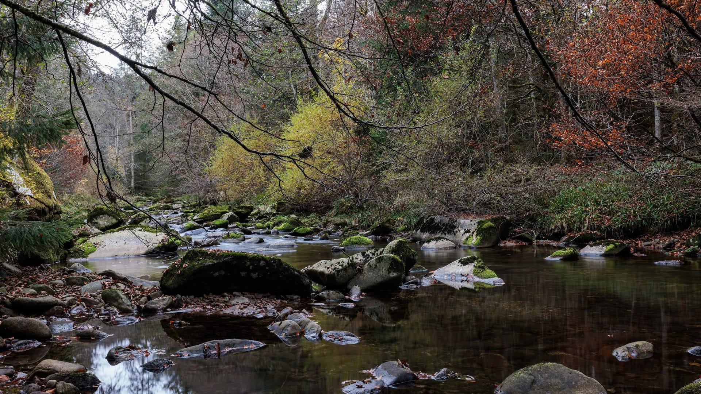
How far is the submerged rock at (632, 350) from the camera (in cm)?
425.8
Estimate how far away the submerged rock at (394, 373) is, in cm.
384.6
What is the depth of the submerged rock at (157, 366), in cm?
415.2
